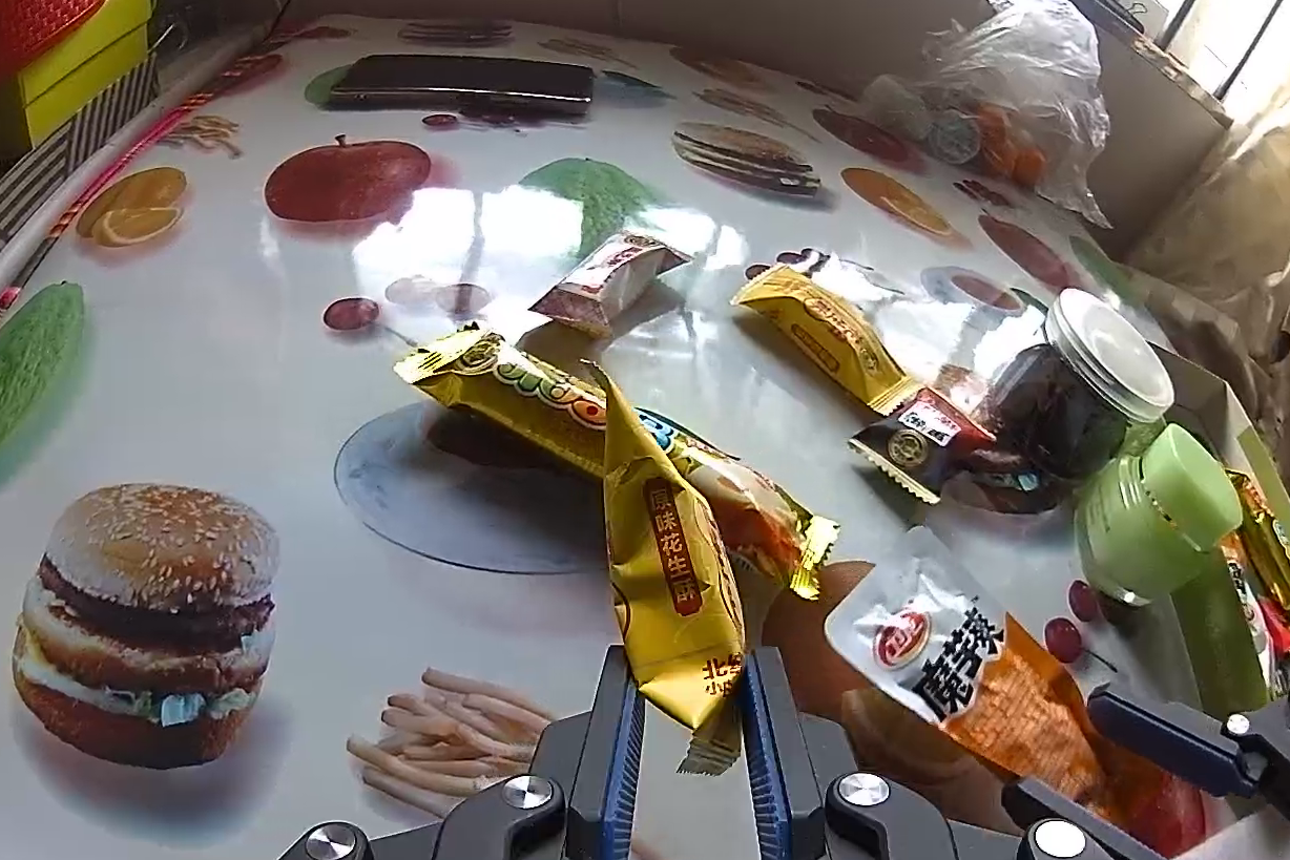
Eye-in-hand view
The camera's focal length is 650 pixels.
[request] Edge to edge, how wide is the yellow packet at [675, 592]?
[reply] 2.0 centimeters
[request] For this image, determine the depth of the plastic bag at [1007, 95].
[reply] 40.4 centimeters
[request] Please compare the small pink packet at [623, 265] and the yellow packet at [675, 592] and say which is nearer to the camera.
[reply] the yellow packet
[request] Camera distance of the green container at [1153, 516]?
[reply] 19.5 centimeters
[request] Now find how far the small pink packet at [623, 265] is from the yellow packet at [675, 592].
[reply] 15.1 centimeters
